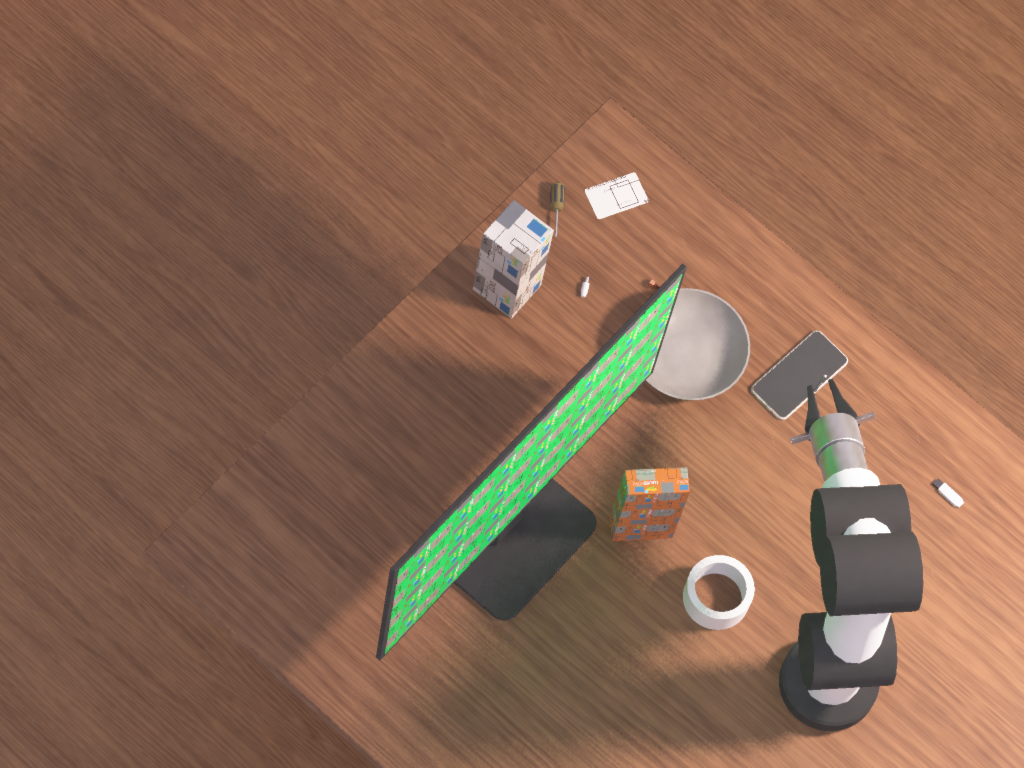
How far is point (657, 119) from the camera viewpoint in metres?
6.09

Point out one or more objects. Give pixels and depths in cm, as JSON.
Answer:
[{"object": "card", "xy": [616, 195], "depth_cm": 514.8}]

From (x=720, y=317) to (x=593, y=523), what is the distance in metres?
0.39

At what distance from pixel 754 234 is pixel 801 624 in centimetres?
69.8

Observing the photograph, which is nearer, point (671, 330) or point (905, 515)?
point (905, 515)

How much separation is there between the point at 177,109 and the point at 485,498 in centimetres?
171.2

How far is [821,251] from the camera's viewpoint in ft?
19.74

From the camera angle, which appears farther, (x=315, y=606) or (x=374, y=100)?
(x=374, y=100)

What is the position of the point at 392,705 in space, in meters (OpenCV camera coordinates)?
(-0.171, 0.460, 4.803)

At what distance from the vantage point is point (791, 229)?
19.775ft

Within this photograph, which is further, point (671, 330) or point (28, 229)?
point (28, 229)

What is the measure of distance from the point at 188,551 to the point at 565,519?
55.2 cm

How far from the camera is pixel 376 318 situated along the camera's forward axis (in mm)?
5889

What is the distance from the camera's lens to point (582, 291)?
5.07 meters

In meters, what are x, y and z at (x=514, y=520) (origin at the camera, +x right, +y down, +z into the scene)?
(0.004, 0.198, 4.880)

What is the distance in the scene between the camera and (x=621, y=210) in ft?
16.86

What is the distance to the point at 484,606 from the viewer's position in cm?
486.4

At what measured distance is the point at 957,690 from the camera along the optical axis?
4887 millimetres
